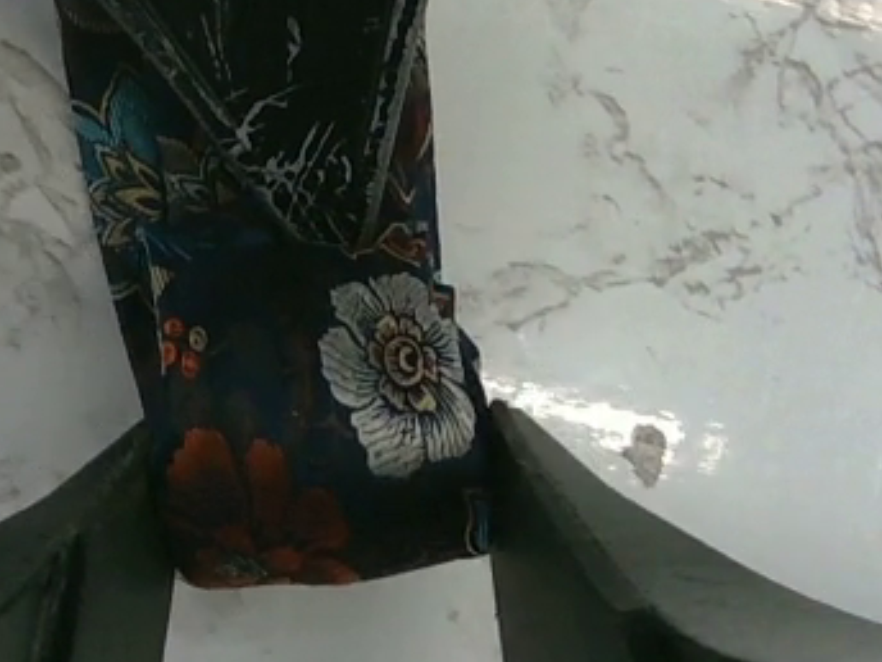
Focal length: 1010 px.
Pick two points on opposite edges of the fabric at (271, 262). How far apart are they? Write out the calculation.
Real size ≈ 5.0 cm
Edges: (113, 290), (434, 234)
Size in pixels = √((434 - 113)² + (290 - 234)²) = 326 px
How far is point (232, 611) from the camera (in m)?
0.177
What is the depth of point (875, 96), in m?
0.170
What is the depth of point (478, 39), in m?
0.163
